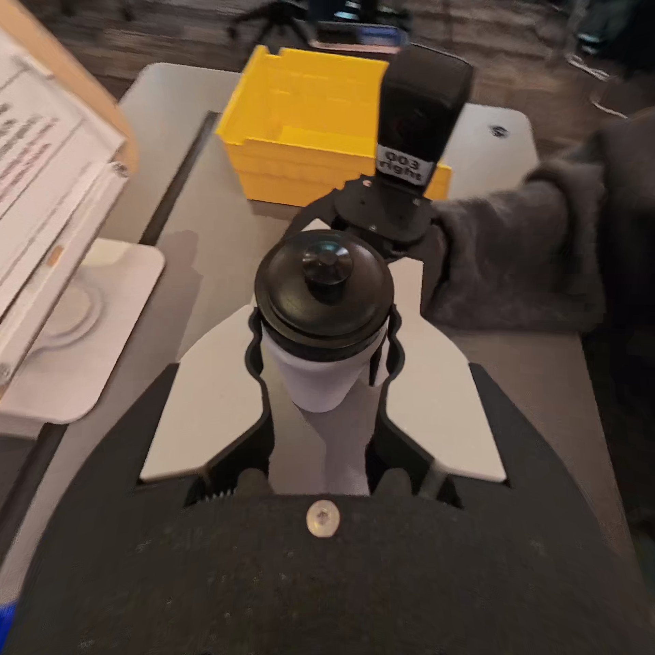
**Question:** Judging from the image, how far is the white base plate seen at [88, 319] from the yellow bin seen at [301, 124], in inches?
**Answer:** 17.7 inches.

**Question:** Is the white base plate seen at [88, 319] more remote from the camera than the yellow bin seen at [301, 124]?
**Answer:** No.

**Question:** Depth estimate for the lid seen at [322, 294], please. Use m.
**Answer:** 0.118 metres.

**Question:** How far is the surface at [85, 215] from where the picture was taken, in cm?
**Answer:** 22.4 centimetres.

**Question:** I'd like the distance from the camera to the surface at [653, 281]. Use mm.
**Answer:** 296 millimetres.

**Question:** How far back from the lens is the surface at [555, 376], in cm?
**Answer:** 33.1 centimetres.

